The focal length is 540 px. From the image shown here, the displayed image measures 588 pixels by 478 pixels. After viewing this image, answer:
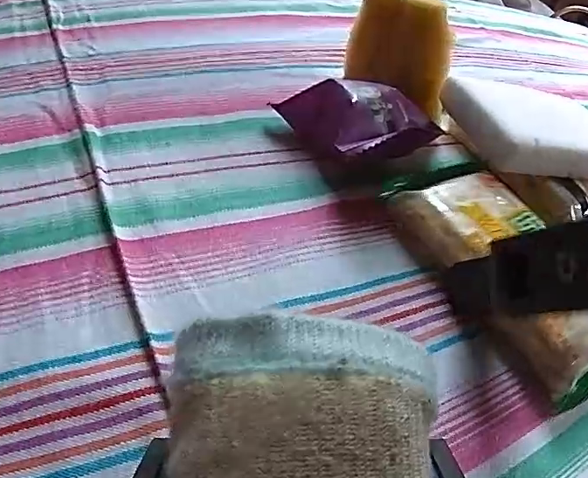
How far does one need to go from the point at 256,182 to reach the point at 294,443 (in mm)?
143

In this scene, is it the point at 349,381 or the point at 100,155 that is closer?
the point at 349,381

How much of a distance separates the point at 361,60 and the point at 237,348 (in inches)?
8.47

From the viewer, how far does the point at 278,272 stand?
0.176 metres

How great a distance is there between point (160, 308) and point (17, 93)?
14.5cm

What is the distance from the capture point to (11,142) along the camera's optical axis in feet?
0.646

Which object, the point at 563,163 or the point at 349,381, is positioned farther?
the point at 563,163

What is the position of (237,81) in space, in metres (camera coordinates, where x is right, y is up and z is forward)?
(-0.028, 0.080, 0.263)

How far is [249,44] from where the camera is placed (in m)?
0.300

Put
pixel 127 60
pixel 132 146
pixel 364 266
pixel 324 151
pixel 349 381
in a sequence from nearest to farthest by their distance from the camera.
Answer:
pixel 349 381 → pixel 364 266 → pixel 132 146 → pixel 324 151 → pixel 127 60

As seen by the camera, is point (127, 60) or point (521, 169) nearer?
point (521, 169)

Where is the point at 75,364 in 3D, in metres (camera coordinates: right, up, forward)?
(-0.060, -0.033, 0.135)

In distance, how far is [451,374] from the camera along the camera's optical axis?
0.160m

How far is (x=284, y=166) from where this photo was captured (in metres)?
0.220

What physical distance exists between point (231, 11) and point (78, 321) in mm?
258

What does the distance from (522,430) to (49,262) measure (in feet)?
0.521

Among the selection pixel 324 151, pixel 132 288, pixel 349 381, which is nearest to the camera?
pixel 349 381

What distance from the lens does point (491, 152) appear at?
8.47 inches

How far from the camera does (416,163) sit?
0.800ft

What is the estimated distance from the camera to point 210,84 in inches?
10.08

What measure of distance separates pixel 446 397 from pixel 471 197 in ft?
0.282

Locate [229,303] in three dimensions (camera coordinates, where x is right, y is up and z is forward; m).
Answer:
(-0.020, -0.020, 0.162)

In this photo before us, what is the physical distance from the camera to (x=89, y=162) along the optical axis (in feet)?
0.644
